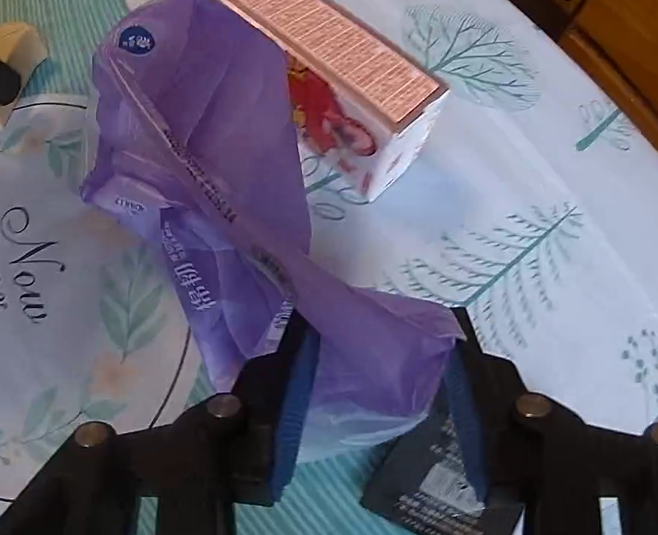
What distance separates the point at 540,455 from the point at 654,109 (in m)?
0.520

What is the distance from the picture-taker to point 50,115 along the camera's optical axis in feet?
0.582

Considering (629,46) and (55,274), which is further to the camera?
(629,46)

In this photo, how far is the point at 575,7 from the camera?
423 millimetres

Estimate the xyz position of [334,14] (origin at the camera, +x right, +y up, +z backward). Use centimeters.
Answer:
(0.0, 9.5, -15.2)

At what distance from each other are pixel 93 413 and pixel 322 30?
0.159 metres

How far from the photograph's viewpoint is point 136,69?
0.114 metres

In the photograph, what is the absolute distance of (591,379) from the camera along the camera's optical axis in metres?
0.163

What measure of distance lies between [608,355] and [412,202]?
0.111 meters

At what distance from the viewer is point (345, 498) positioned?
5.45 inches

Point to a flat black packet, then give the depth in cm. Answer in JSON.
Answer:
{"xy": [453, 502], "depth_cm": 13.6}

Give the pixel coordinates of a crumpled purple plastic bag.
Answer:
(216, 117)

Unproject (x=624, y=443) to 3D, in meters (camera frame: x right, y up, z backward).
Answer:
(0.051, -0.034, -0.064)

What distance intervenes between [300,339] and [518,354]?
10.5cm

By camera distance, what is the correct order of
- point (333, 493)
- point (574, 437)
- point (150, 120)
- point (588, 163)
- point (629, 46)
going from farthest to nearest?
point (629, 46)
point (588, 163)
point (333, 493)
point (150, 120)
point (574, 437)

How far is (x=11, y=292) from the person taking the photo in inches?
5.78

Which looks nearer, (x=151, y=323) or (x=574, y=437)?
(x=574, y=437)

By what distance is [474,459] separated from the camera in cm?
7.4

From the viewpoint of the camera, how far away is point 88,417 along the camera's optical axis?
0.447 ft
